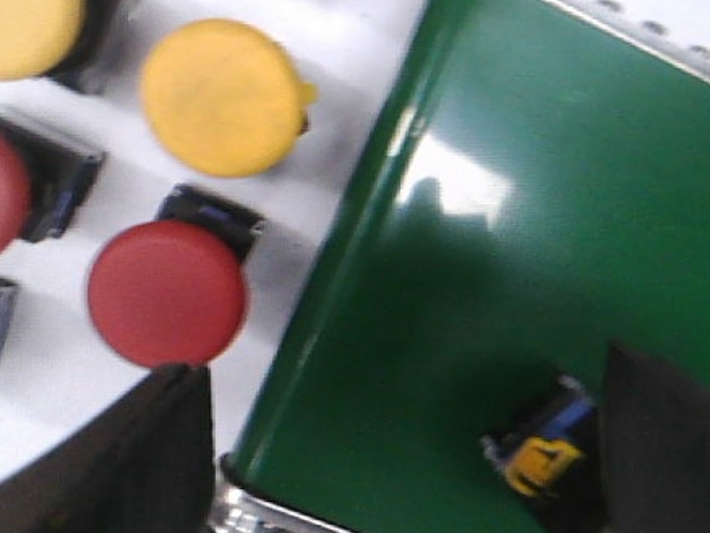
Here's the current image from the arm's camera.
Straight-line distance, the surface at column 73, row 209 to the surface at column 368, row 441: 11 centimetres.
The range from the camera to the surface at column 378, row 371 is 21 centimetres.
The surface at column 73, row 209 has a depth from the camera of 25 centimetres.
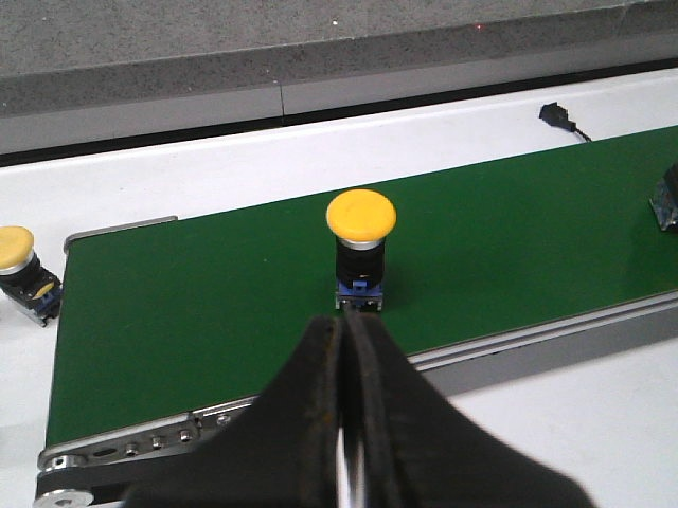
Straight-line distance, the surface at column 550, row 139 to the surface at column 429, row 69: 15 centimetres.
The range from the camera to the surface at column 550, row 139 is 54 centimetres.
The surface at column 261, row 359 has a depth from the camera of 30 centimetres.
